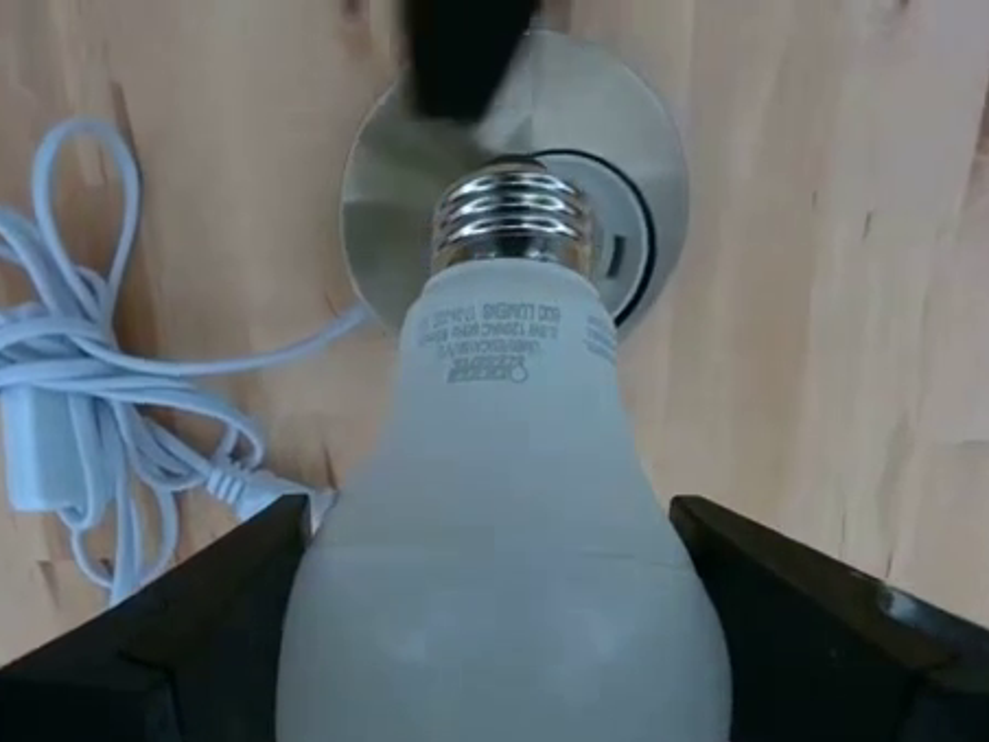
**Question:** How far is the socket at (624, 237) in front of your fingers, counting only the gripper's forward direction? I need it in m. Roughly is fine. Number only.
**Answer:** 0.11

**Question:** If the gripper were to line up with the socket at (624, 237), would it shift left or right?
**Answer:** right

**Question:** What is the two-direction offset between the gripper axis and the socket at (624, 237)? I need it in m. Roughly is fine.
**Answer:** right: 0.05; up: 0.03

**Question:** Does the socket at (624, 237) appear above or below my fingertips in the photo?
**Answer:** above

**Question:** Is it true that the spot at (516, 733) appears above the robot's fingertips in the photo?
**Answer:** no

